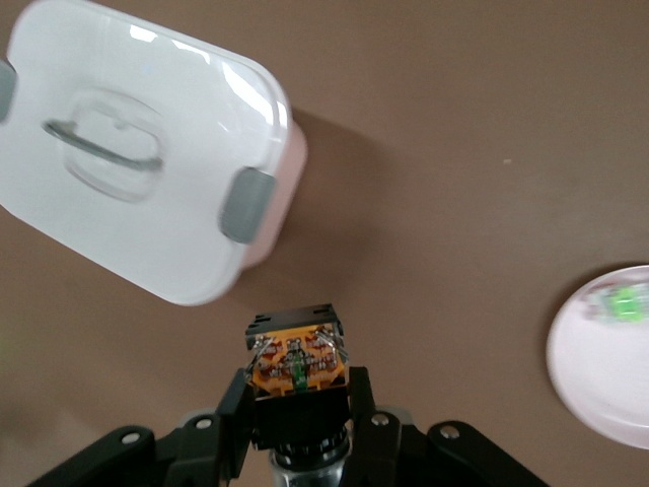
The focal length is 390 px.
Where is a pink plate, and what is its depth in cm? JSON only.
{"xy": [598, 365], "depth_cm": 40.9}
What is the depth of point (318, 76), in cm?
48.2
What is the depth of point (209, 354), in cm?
54.4
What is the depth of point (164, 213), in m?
0.371
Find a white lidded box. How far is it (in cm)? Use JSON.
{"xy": [142, 171], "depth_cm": 37.5}
